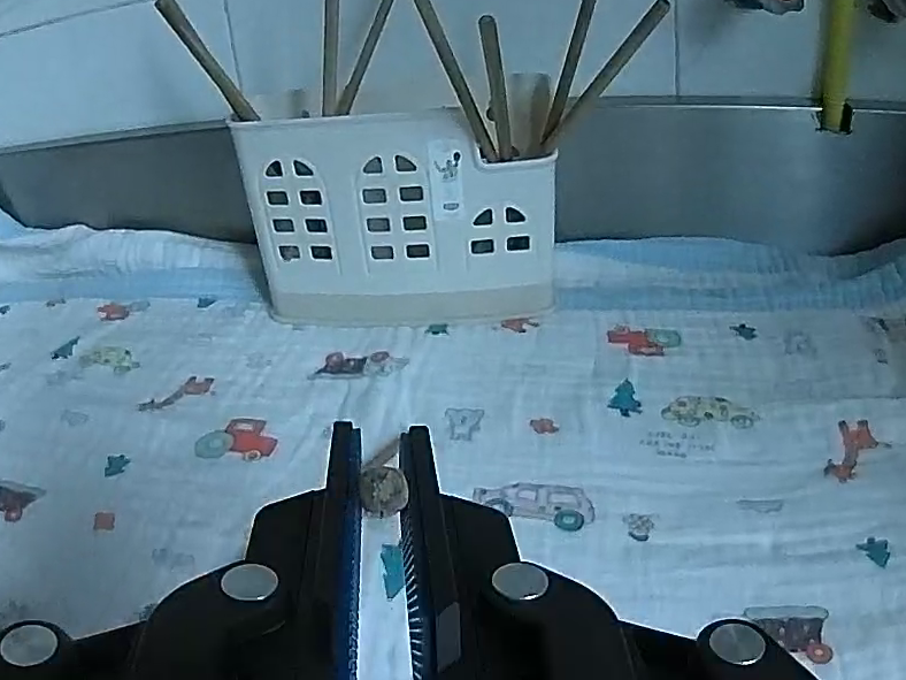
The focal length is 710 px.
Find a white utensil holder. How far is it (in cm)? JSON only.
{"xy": [382, 220], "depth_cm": 42.4}
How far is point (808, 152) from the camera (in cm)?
43.5
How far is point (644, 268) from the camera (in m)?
0.475
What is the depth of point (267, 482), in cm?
34.0
